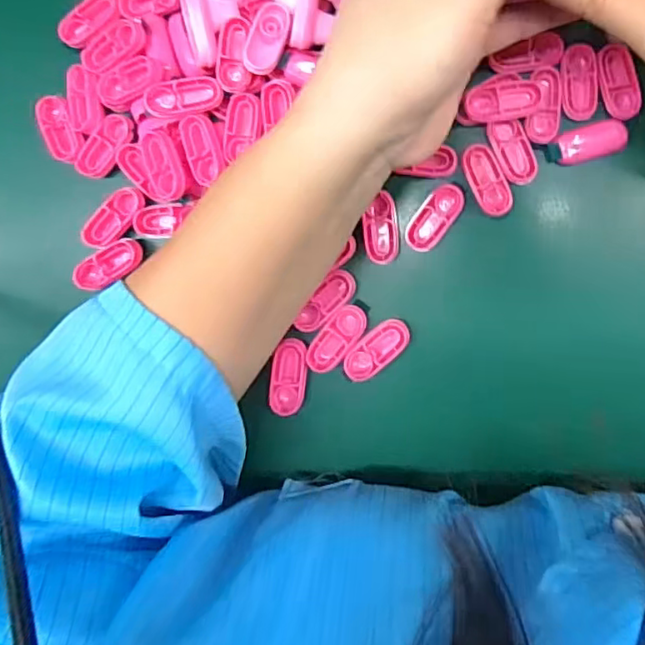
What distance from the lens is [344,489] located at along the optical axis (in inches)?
10.32

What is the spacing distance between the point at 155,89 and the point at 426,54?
147 millimetres

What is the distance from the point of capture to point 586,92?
9.07 inches

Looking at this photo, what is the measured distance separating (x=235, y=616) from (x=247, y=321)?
0.299 ft

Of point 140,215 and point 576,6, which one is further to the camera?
point 140,215

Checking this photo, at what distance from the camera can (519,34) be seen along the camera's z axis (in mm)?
205

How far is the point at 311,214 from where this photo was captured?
0.20 meters

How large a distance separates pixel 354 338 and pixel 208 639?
120mm

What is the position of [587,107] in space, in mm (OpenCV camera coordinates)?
(120, -98, 232)

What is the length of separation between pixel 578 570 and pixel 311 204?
149mm

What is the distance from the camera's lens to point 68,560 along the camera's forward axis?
223mm

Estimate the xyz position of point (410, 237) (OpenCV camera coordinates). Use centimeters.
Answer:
(4.2, -4.1, 25.9)

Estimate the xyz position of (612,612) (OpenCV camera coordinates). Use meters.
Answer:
(0.087, 0.082, 0.181)

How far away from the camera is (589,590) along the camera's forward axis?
19.1cm

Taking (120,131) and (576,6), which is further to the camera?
(120,131)

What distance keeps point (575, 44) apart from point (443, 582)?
21.8cm

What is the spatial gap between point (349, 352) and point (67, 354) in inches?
4.43

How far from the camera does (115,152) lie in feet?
0.94

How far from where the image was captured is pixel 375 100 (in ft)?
0.55

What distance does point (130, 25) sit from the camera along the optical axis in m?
0.26
